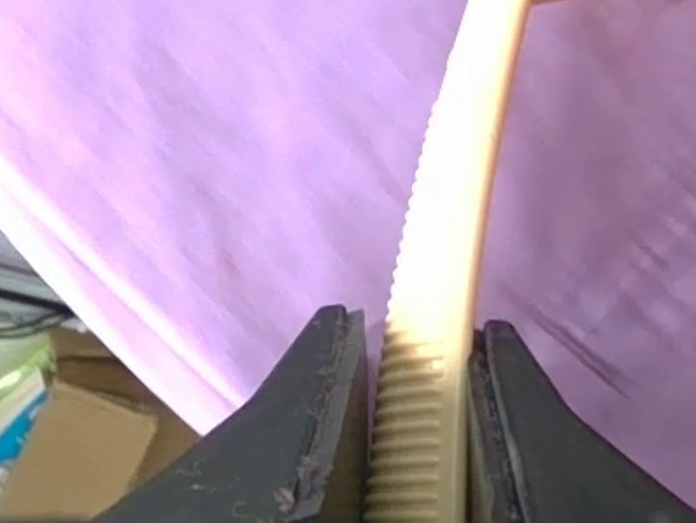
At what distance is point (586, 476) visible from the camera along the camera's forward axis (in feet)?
0.292

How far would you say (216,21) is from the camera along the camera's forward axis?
196 millimetres

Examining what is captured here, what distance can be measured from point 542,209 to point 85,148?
0.078 m

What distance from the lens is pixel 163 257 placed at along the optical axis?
0.180m

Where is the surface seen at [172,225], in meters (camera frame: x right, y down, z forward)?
(-0.027, -0.006, 0.182)

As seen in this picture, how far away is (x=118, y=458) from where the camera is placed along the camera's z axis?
0.908 metres

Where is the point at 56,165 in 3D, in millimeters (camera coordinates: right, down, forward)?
(-47, -16, 188)

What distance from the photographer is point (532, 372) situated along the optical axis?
0.382 feet

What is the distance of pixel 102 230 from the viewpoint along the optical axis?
182 millimetres

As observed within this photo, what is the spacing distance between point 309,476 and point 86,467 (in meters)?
0.847

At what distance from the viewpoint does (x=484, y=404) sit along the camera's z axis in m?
0.111

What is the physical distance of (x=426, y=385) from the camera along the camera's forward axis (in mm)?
127

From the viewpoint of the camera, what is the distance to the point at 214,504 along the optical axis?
3.36 inches

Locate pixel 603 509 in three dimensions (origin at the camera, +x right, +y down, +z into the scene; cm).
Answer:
(1.9, 1.8, 8.2)
